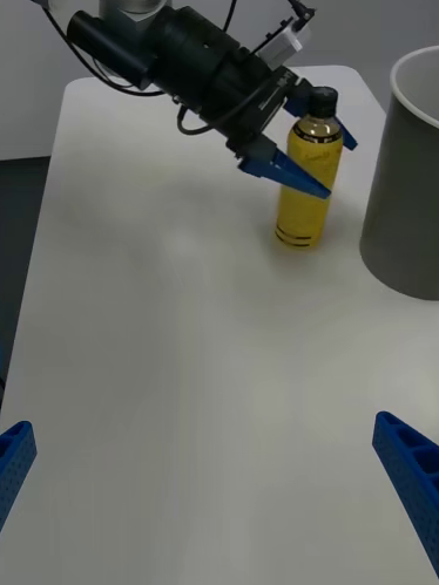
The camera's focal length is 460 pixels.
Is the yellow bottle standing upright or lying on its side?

The yellow bottle is standing upright.

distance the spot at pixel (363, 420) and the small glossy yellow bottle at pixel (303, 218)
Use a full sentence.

Measured in 3D, the distance from the spot at pixel (363, 420) to the small glossy yellow bottle at pixel (303, 218) is 23.6cm.

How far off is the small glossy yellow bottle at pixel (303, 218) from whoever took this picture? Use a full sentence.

Measured from the camera, the small glossy yellow bottle at pixel (303, 218) is 54.6cm away.

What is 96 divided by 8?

96 divided by 8 is 12.

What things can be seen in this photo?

There is a black robot arm with blue gripper fingers, a yellow bottle with a dark cap, a grey bin and a white table.

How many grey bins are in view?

There is one grey bin.

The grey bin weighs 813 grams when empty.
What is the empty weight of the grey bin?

The grey bin weighs 813 grams when empty.

